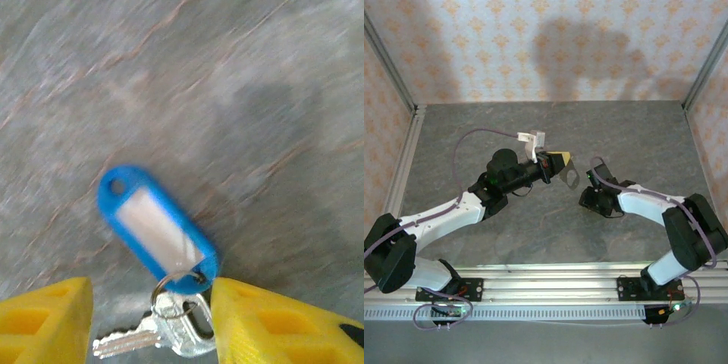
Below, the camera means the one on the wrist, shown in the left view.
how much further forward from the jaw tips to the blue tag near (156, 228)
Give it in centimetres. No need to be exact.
1

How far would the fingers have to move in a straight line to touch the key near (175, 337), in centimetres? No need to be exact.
2

